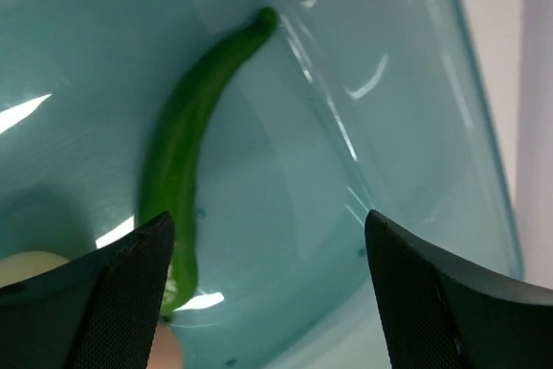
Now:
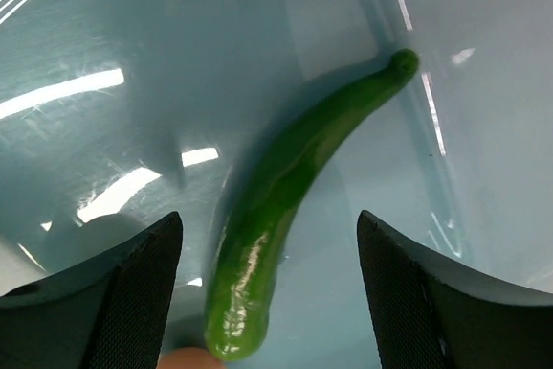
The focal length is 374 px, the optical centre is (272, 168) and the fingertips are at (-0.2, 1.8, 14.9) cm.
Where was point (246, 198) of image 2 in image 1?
[153, 166]
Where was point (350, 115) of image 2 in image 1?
[229, 62]
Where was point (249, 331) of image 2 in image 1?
[179, 275]
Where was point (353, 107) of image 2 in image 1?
[230, 56]
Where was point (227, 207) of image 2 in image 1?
[139, 170]
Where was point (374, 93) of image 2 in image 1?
[245, 42]
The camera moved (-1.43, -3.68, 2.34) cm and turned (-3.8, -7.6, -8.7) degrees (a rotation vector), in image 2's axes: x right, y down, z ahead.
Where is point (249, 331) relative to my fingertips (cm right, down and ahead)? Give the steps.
In image 1: (179, 275)
Lens distortion: small
Corrected for the turn = (179, 275) rotated by (3.8, 7.6, 8.7) degrees = (219, 235)
Disparity in y = 235 - 331 = -96 px
Pixels from centre = 235 - 168 = 67 px
Depth = (focal length · move down - pixels from centre · move ahead) / disparity = (374 · (-3.68) - 67 · 2.34) / (-96) = (-1376.32 - 156.78) / (-96) = -1533.1 / (-96) = 16.0 cm
Right of the camera = (x - centre x) · depth / focal length = (249 - 272) · 16.0 / 374 = -1.0 cm
Down from the camera = (y - centre y) · depth / focal length = (331 - 168) · 16.0 / 374 = 7.0 cm
Offset = (right, down, depth) - fingertips = (-1.0, 7.0, 16.0) - (-0.2, 1.8, 14.9) = (-0.8, 5.2, 1.1) cm
If I closed now, would that point be between the fingertips? no
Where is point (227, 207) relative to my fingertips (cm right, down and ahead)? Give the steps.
In image 1: (139, 170)
Lens distortion: small
Corrected for the turn = (139, 170) rotated by (3.8, 7.6, 8.7) degrees = (195, 130)
Disparity in y = 130 - 207 = -77 px
Pixels from centre = 130 - 168 = -38 px
Depth = (focal length · move down - pixels from centre · move ahead) / disparity = (374 · (-3.68) - (-38) · 2.34) / (-77) = (-1376.32 - (-88.92)) / (-77) = -1287.4 / (-77) = 16.7 cm
Right of the camera = (x - centre x) · depth / focal length = (227 - 272) · 16.7 / 374 = -2.0 cm
Down from the camera = (y - centre y) · depth / focal length = (207 - 168) · 16.7 / 374 = 1.7 cm
Offset = (right, down, depth) - fingertips = (-2.0, 1.7, 16.7) - (-0.2, 1.8, 14.9) = (-1.8, -0.1, 1.8) cm
If I closed now, would that point be between the fingertips? maybe
